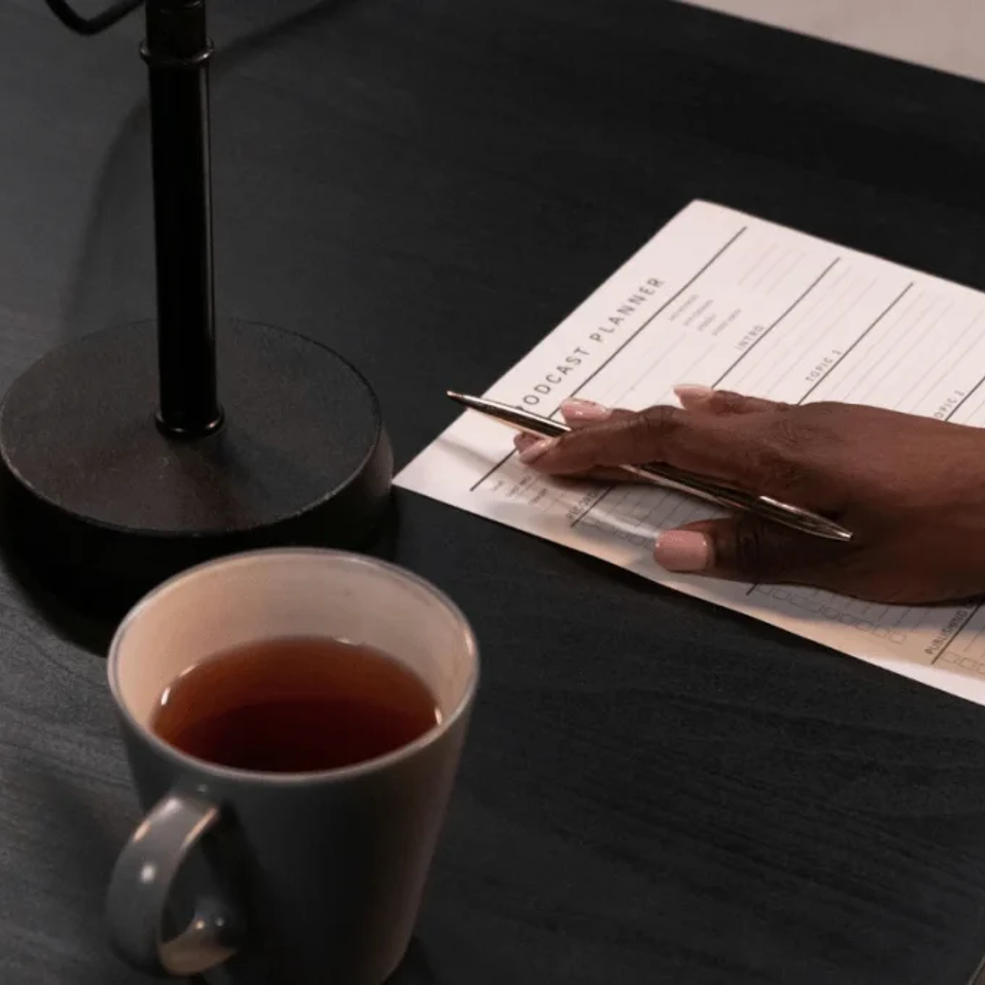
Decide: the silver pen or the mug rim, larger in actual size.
The silver pen

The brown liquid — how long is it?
2.9 in

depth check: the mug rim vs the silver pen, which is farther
The silver pen

